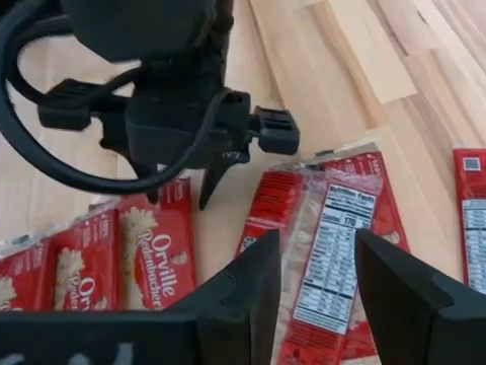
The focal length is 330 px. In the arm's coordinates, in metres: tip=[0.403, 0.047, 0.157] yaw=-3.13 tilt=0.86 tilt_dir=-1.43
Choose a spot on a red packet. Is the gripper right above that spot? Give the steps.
Red packet: pixel (10, 282)
Where the gripper would land: (334, 304)
Error right in the image ≈ -0.274 m
Error up in the image ≈ 0.020 m
Image right, in the arm's axes = (cos(yaw), sin(yaw)) = (cos(-3.13), sin(-3.13)) = (-1.000, -0.012)
Image up, in the arm's axes = (-sin(yaw), cos(yaw)) = (0.012, -1.000)
Move = error right · image right + error up · image up = -0.274 · (-1.000, -0.012) + 0.020 · (0.012, -1.000) = (0.274, -0.017) m
Goal = tip + move = (0.403, 0.047) + (0.274, -0.017) = (0.677, 0.030) m
Length of the move = √(0.274² + (-0.017)²) = 0.275 m
Lined up (within 0.02 m)? 0.275 ≥ 0.02, so no
